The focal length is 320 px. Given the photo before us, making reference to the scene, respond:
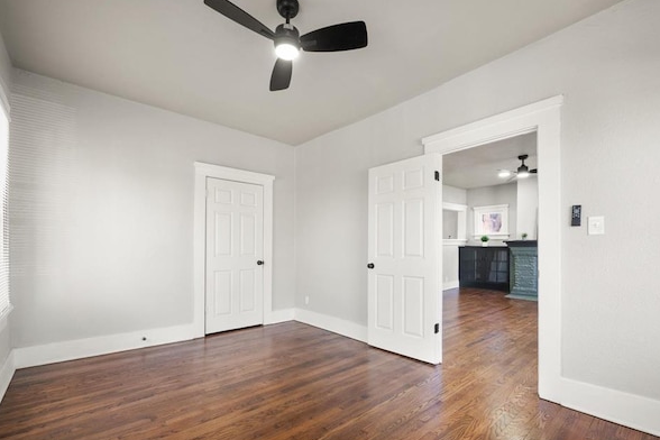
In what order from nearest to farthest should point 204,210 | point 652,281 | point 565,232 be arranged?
point 652,281 → point 565,232 → point 204,210

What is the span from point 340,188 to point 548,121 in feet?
8.24

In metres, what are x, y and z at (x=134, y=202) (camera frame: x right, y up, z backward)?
(-2.25, 0.20, -3.71)

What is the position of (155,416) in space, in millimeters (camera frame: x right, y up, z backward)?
(-1217, -1374, -2216)

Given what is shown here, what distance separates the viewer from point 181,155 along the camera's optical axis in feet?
13.4

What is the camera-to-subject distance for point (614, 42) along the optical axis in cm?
225

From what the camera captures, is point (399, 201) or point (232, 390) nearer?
point (232, 390)

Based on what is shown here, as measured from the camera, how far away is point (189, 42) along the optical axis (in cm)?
263

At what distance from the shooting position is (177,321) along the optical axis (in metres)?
3.94

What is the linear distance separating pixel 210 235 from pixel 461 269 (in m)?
6.85

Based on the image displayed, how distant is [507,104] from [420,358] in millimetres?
2508

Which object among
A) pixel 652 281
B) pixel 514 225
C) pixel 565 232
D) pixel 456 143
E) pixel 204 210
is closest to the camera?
pixel 652 281

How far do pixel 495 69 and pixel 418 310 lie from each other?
2.37m

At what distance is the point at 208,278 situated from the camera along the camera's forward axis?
422 centimetres

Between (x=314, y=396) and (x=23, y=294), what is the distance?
9.60 ft

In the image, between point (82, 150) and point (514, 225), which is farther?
point (514, 225)

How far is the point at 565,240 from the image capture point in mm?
2404

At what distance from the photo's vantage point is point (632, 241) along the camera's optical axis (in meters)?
2.12

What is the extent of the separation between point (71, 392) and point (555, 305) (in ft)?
12.7

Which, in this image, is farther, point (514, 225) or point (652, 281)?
point (514, 225)

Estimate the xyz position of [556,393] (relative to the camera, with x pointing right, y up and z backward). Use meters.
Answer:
(1.70, -1.30, -2.39)

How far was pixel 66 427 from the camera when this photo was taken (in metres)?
2.10

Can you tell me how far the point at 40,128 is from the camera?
10.5ft
